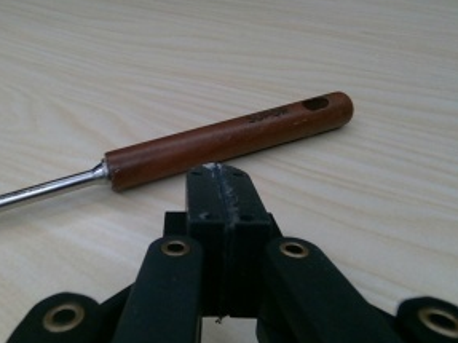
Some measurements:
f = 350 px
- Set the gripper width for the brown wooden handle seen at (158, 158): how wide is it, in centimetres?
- 1.7 cm
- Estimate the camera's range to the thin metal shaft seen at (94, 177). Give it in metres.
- Estimated at 0.151 m.
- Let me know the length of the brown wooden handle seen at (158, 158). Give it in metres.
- It's 0.119 m long.
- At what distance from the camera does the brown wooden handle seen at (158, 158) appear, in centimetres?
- Roughly 15.3 cm from the viewpoint.
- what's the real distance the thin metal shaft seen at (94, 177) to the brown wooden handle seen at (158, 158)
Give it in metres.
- Best guess: 0.029 m.
